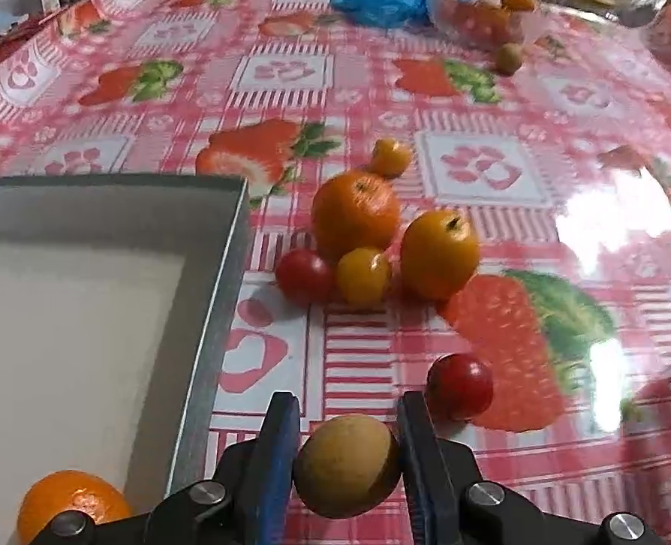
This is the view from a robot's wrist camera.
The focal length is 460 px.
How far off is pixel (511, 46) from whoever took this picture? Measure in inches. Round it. 14
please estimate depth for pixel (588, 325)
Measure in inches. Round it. 7
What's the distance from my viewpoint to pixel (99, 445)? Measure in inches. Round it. 6
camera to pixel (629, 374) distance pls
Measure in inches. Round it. 7
